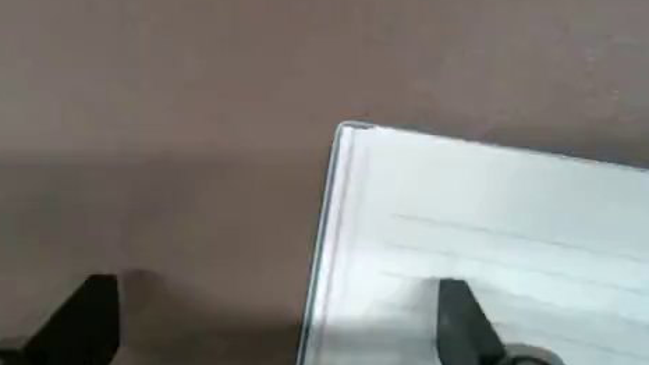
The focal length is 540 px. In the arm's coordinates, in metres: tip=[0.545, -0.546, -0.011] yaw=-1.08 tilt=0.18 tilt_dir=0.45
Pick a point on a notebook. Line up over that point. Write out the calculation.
Notebook: at (614, 268)
Going straight down, the gripper lands at: (280, 284)
Error right in the picture ≈ 0.088 m
Error up in the picture ≈ 0.008 m
Picture right, in the arm's axes = (cos(yaw), sin(yaw)) = (cos(-1.08), sin(-1.08)) = (0.471, -0.882)
Picture up, in the arm's axes = (-sin(yaw), cos(yaw)) = (0.882, 0.471)
Move = error right · picture right + error up · picture up = 0.088 · (0.471, -0.882) + 0.008 · (0.882, 0.471) = (0.049, -0.074) m
Goal = tip + move = (0.545, -0.546) + (0.049, -0.074) = (0.594, -0.620) m
Length of the move = √(0.049² + (-0.074)²) = 0.089 m
Lined up before moving (within 0.02 m)? 0.089 ≥ 0.02, so no
